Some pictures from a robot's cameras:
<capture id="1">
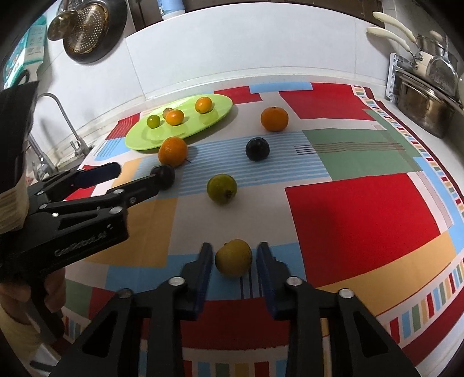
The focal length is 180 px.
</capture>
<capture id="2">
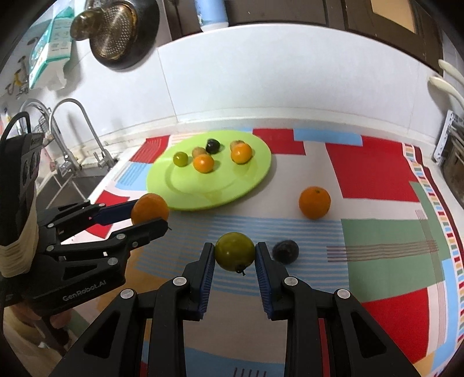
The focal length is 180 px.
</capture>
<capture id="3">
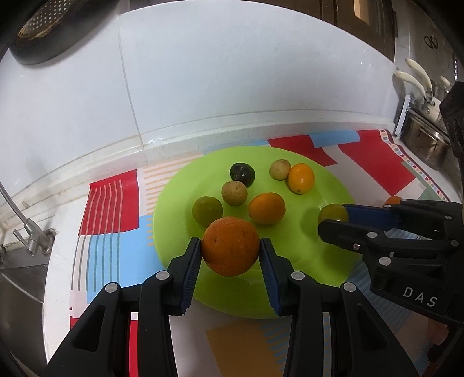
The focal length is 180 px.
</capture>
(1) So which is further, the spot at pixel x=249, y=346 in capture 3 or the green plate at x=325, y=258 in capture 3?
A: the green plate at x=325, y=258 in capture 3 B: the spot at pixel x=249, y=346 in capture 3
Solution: A: the green plate at x=325, y=258 in capture 3
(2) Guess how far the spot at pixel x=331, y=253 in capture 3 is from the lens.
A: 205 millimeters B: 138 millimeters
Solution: B: 138 millimeters
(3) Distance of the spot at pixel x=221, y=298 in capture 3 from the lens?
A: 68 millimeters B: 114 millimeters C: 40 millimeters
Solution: B: 114 millimeters
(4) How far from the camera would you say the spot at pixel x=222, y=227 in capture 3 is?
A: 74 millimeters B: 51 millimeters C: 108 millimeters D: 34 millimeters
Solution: C: 108 millimeters
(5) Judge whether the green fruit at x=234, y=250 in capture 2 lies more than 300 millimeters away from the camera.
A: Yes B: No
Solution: B: No
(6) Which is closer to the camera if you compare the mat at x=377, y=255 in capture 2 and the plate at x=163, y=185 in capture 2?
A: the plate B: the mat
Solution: B: the mat
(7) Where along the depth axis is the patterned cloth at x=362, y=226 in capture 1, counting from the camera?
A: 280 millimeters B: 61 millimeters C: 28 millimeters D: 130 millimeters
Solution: D: 130 millimeters
